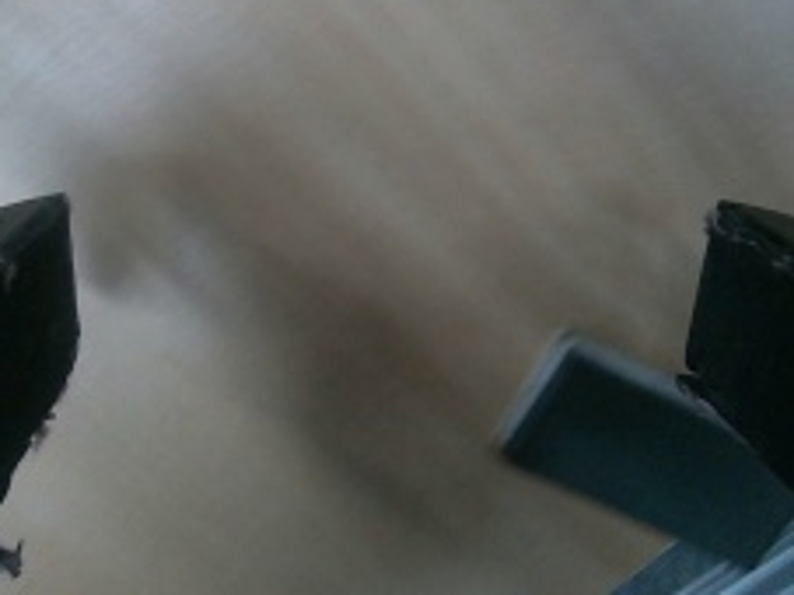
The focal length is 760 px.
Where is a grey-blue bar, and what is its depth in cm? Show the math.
Location: (634, 442)
Edges: (521, 392), (792, 514)
Size in the image = √((792 - 521)² + (514 - 392)²) = 297 px
Physical size ≈ 4.2 cm
Distance from the camera = focal length · physical size / size in the image = 760 · 4.2 / 297 = 10.7 cm
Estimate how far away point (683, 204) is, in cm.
10.9
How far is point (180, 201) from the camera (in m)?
0.110
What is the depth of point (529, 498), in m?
0.122
